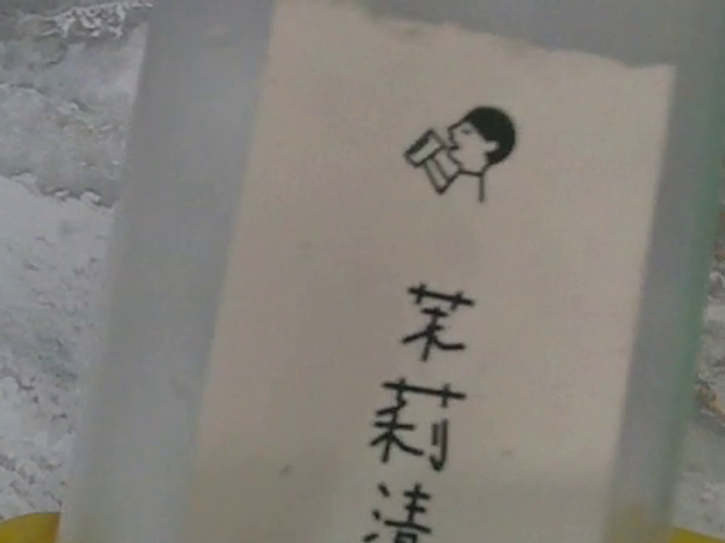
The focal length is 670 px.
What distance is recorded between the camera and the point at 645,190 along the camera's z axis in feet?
0.23

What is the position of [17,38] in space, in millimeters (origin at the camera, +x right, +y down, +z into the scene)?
(-59, -40, 112)

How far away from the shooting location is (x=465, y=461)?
6.5cm

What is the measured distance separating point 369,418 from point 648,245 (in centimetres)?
3.3

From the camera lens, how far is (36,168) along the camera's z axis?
0.361 feet

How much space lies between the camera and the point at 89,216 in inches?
4.33

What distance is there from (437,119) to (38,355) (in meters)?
0.08

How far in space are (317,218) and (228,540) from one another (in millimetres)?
32

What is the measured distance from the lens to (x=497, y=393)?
0.07 m

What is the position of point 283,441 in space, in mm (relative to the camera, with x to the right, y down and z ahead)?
(-8, 16, 64)

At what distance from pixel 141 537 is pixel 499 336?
41mm

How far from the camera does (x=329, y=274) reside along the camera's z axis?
65mm

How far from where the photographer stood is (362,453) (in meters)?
0.06

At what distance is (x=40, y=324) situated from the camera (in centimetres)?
10.8

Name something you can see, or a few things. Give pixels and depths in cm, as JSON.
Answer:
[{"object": "frosted bottle", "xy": [400, 312], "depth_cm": 6.5}]

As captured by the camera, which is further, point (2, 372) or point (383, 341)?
point (2, 372)

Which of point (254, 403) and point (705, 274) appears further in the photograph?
point (705, 274)
